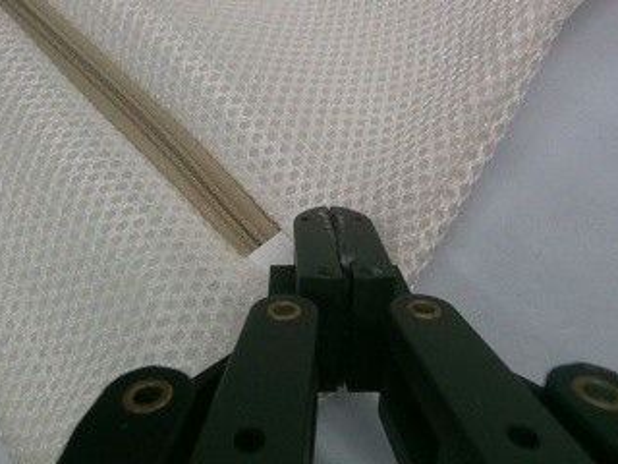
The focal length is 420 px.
Q: need distance the zipper at [136, 124] to pixel [109, 285]
(in centimetres) Just the number.
A: 5.2
Q: Determine whether pixel [252, 273] or the zipper at [136, 124] is closer to the camera.
A: pixel [252, 273]
Q: Is pixel [423, 377] nearer the camera than pixel [257, 171], or is it the reverse?
A: pixel [423, 377]
